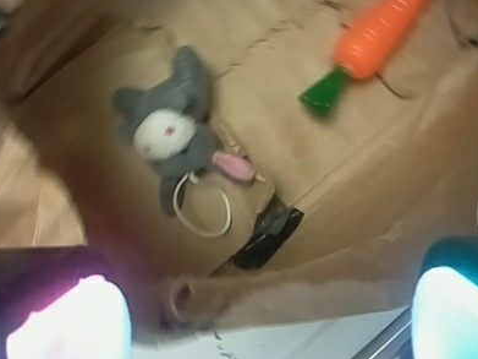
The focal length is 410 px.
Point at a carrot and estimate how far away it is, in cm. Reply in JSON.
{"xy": [368, 43], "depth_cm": 23.2}
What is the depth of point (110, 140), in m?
0.244
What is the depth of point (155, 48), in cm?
24.4
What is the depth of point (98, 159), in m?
0.243
